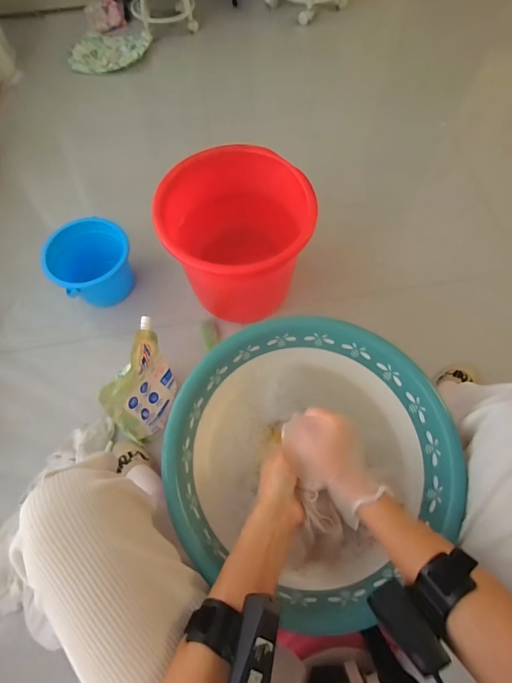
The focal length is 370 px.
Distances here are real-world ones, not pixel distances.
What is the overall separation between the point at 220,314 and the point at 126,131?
1298 mm

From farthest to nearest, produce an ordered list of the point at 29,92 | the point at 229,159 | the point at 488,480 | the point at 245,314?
the point at 29,92
the point at 245,314
the point at 229,159
the point at 488,480

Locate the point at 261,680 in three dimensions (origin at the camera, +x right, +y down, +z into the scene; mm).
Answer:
(4, 266, 289)

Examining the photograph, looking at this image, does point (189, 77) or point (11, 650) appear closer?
point (11, 650)

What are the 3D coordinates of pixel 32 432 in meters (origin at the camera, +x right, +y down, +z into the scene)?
(-0.596, 0.241, 0.980)

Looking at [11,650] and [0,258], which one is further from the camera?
[0,258]

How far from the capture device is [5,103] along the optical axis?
1410 mm

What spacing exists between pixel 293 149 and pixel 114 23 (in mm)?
944

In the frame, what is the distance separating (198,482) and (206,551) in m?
0.116

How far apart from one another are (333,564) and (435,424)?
0.740ft

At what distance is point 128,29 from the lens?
1.624 meters

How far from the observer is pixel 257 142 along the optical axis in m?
1.905

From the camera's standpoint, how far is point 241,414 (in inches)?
22.73

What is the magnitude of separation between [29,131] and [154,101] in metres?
0.564

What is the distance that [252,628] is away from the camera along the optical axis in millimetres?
308

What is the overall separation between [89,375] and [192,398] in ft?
2.428

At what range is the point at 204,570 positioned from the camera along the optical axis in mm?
413

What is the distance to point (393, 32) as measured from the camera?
5.831ft

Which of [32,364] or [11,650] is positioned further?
[32,364]

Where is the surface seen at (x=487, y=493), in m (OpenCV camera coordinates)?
(0.259, 0.171, 0.412)

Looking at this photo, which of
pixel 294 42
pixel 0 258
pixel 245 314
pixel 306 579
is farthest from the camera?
pixel 294 42

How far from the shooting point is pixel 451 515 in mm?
437

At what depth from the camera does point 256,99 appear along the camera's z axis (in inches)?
71.78
